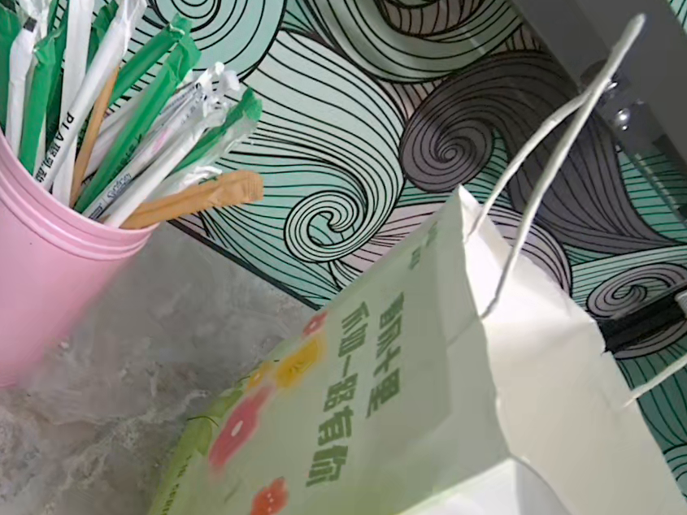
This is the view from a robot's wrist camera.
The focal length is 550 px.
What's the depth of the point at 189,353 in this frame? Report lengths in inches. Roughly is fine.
Its depth is about 19 inches.
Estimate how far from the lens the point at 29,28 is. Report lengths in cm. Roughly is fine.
Close to 21 centimetres.
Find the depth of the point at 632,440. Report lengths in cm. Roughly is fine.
About 30 centimetres.
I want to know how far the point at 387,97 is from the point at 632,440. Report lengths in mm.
Estimated: 418 millimetres.
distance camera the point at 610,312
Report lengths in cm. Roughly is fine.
It's roughly 95 centimetres from the lens.
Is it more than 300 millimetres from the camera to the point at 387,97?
Yep
